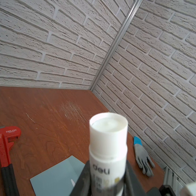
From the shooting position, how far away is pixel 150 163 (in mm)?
557

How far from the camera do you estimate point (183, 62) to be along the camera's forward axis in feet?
1.811

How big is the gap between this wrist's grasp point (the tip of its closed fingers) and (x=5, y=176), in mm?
301

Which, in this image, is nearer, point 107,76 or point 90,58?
point 90,58

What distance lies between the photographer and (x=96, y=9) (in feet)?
1.902

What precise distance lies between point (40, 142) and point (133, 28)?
0.786m

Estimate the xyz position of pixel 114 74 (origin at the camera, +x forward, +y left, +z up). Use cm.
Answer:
(82.2, -12.5, 16.5)

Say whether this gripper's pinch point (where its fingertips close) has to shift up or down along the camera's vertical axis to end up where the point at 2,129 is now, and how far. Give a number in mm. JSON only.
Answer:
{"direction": "down", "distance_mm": 31}

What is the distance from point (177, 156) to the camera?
586 mm

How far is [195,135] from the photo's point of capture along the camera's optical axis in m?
0.529

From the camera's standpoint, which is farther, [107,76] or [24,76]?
[107,76]

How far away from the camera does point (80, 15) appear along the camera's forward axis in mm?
554

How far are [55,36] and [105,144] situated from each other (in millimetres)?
598

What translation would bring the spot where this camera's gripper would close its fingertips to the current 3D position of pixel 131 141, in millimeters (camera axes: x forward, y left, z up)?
(546, -192, -191)

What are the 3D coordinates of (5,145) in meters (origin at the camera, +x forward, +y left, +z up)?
(0.314, 0.247, -0.120)

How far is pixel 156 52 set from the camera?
0.635 meters

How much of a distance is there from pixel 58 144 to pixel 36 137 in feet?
0.247

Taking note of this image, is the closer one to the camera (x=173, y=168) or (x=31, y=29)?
(x=31, y=29)

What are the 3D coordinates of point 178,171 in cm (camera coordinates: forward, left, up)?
(58.7, -46.9, -40.1)

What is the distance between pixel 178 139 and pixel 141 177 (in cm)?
30.3

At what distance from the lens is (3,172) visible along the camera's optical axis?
0.270m

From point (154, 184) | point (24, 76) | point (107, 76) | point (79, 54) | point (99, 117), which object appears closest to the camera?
point (99, 117)

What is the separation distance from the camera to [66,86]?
77.3 centimetres

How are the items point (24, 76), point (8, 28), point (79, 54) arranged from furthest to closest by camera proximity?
point (79, 54) > point (24, 76) > point (8, 28)

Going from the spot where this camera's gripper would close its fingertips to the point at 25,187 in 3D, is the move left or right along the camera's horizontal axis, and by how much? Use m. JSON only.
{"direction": "left", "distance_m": 0.181}

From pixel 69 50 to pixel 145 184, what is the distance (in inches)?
28.35

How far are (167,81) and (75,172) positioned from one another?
2.020 feet
